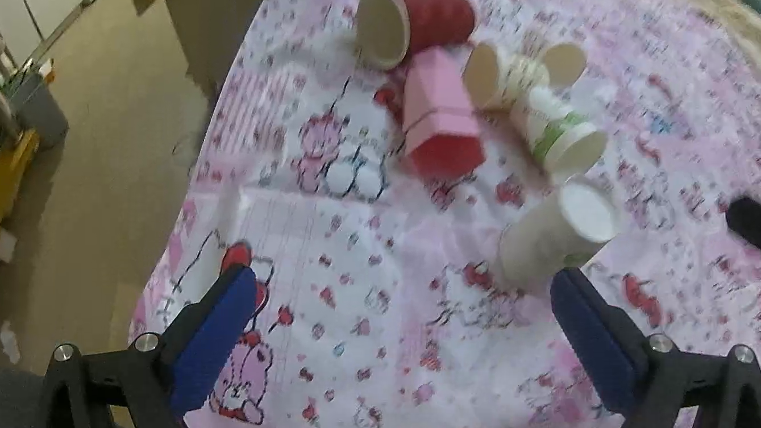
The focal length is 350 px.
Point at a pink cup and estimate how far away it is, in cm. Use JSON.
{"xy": [443, 145], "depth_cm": 27.4}
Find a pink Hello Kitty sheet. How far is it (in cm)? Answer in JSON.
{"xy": [386, 366], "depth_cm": 19.8}
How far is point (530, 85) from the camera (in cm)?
32.5
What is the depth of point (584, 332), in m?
0.081
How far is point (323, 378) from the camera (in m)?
0.183
